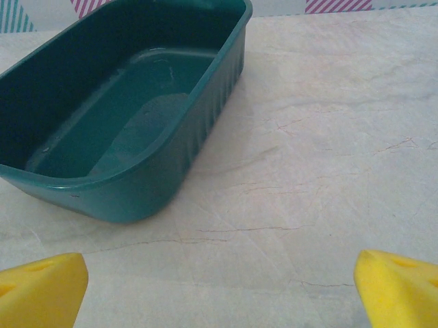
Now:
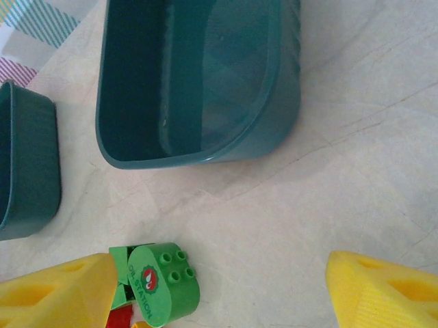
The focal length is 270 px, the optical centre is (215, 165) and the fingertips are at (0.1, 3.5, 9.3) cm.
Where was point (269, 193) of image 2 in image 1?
[102, 265]
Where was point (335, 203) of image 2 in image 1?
[156, 300]
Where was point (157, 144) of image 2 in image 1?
[23, 159]
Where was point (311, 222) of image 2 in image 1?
[124, 312]
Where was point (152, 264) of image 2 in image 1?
out of view
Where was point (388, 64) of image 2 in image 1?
[251, 198]
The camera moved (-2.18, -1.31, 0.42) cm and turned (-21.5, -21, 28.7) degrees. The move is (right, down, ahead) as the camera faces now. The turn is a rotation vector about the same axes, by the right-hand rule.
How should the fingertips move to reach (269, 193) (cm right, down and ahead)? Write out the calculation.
Match in image 1: (102, 265)
Lens distortion: small
With the camera's turn undone = (102, 265) rotated by (21.5, 21, -28.7) degrees = (238, 173)
Parallax in x = 238 - 269 = -31 px
Pixels from centre = 238 - 215 = 23 px
Depth = (focal length × move right - pixels from centre × move ahead) / parallax = (270 × (-2.18) - 23 × 0.42) / (-31) = (-588.6 - 9.66) / (-31) = -598.26 / (-31) = 19.3 cm
Right of the camera = (x - centre x) × depth / focal length = (269 - 215) × 19.3 / 270 = 3.9 cm
Down from the camera = (y - centre y) × depth / focal length = (193 - 165) × 19.3 / 270 = 2.0 cm
Offset = (right, down, depth) - fingertips = (3.9, 2.0, 19.3) - (0.1, 3.5, 9.3) = (3.8, -1.5, 10.0) cm
Is that point where the fingertips would close? no
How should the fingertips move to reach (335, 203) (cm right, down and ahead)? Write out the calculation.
Match in image 1: (156, 300)
Lens distortion: small
With the camera's turn undone = (156, 300) rotated by (21.5, 21, -28.7) degrees = (297, 180)
Parallax in x = 297 - 335 = -38 px
Pixels from centre = 297 - 215 = 82 px
Depth = (focal length × move right - pixels from centre × move ahead) / parallax = (270 × (-2.18) - 82 × 0.42) / (-38) = (-588.6 - 34.44) / (-38) = -623.04 / (-38) = 16.4 cm
Right of the camera = (x - centre x) × depth / focal length = (335 - 215) × 16.4 / 270 = 7.3 cm
Down from the camera = (y - centre y) × depth / focal length = (203 - 165) × 16.4 / 270 = 2.3 cm
Offset = (right, down, depth) - fingertips = (7.3, 2.3, 16.4) - (0.1, 3.5, 9.3) = (7.2, -1.2, 7.1) cm
Is that point where the fingertips would close? no
